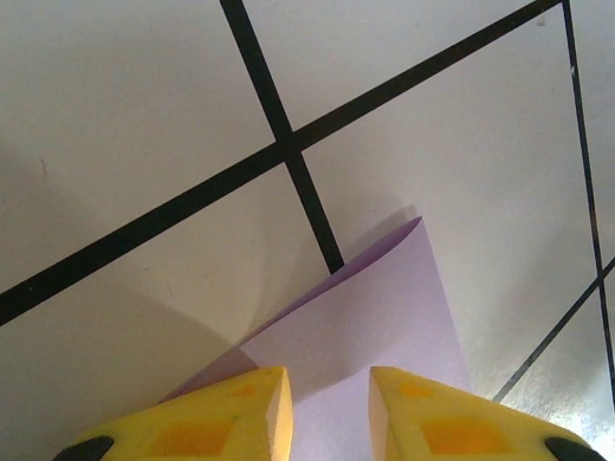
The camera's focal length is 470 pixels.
Could you tell me how far apart the spot at x=600, y=406 and the spot at x=330, y=192 really are? -> 16.7 cm.
Would you say the spot at x=30, y=196 or the spot at x=330, y=192 is farther from the camera? -> The spot at x=330, y=192.
The spot at x=565, y=89 or the spot at x=186, y=445: which one is nearer the camera? -> The spot at x=186, y=445.
